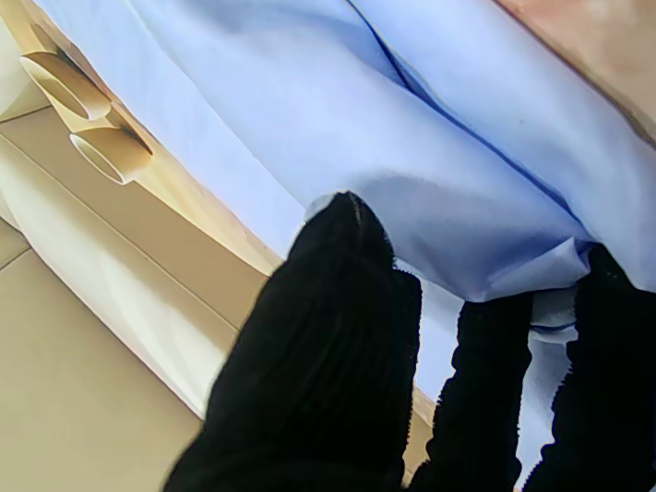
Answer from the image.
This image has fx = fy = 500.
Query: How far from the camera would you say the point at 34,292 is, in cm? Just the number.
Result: 59.1
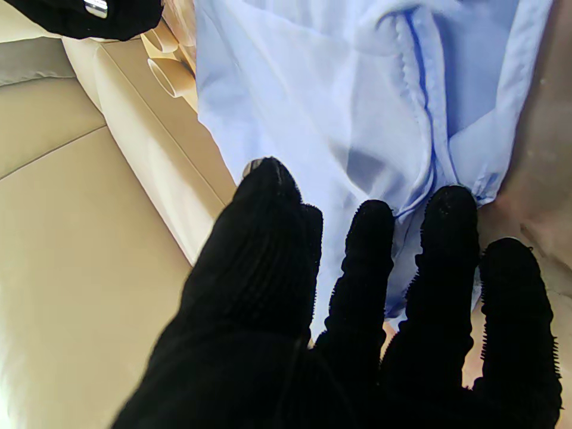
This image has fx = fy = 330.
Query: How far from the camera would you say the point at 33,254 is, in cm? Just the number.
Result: 44.2
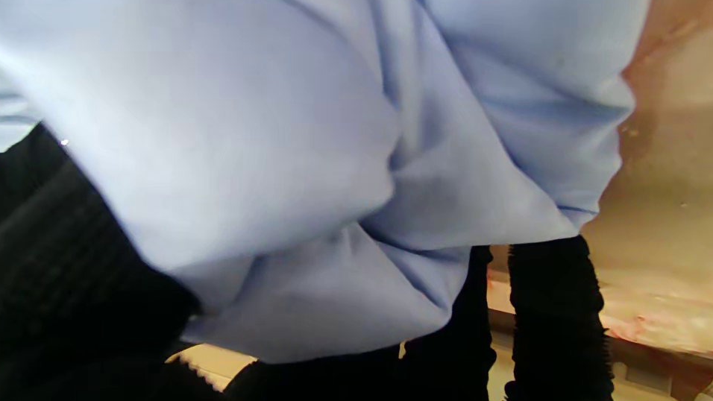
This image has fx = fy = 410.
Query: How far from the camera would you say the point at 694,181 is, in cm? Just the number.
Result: 9.6
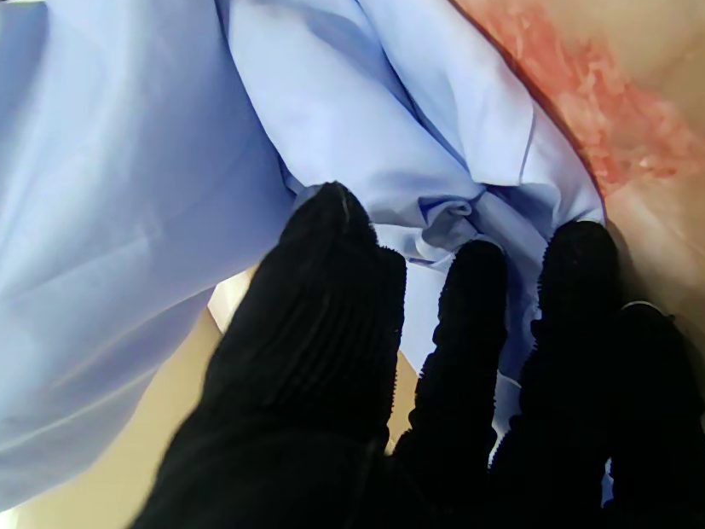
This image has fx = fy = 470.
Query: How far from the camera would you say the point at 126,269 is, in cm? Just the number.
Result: 16.1
